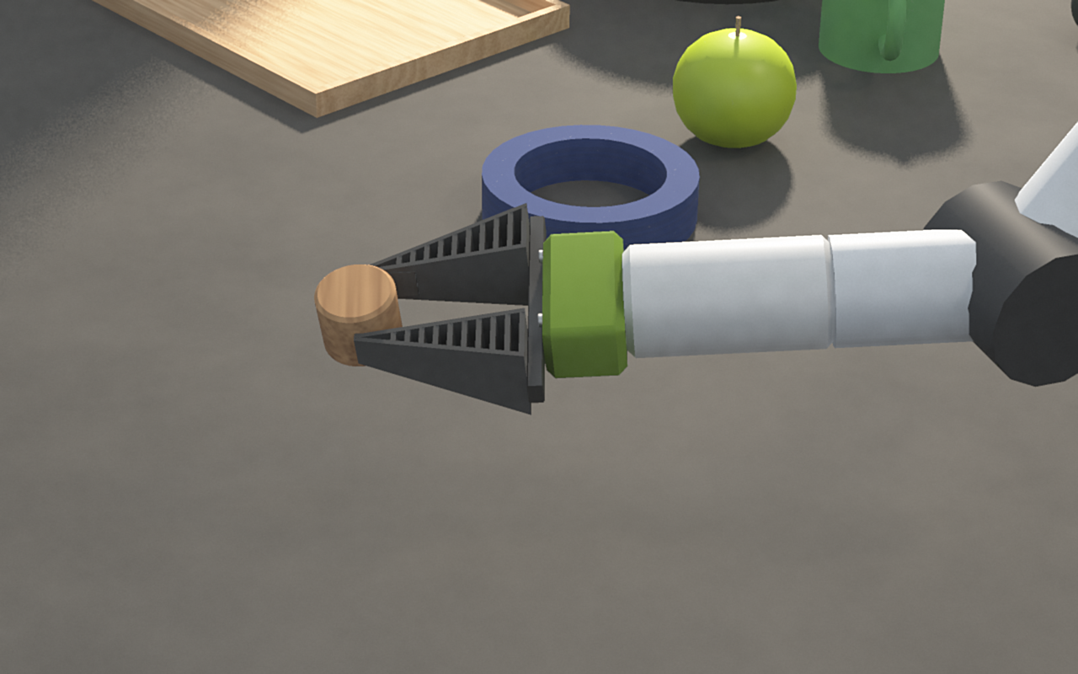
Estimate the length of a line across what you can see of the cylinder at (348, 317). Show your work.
True size ≈ 3.1 cm
Edge pixels: (319, 324), (398, 306)
Size in pixels = √((398 - 319)² + (324 - 306)²) = 81 px
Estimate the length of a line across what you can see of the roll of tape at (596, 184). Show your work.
True size ≈ 10.9 cm
Edge pixels: (482, 166), (698, 201)
Size in pixels = √((698 - 482)² + (201 - 166)²) = 219 px
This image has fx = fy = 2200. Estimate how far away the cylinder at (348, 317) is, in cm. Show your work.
Distance from the camera = focal length · true size / size in pixels = 2200 · 3.1 / 81 = 84.2 cm
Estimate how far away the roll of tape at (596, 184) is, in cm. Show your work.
Distance from the camera = focal length · true size / size in pixels = 2200 · 10.9 / 219 = 109.5 cm
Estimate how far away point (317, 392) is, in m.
0.957
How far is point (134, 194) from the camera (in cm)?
111.6
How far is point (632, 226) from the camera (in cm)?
104.8
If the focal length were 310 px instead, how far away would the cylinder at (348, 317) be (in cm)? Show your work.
Distance from the camera = focal length · true size / size in pixels = 310 · 3.1 / 81 = 11.9 cm
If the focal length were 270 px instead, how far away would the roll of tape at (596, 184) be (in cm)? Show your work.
Distance from the camera = focal length · true size / size in pixels = 270 · 10.9 / 219 = 13.4 cm
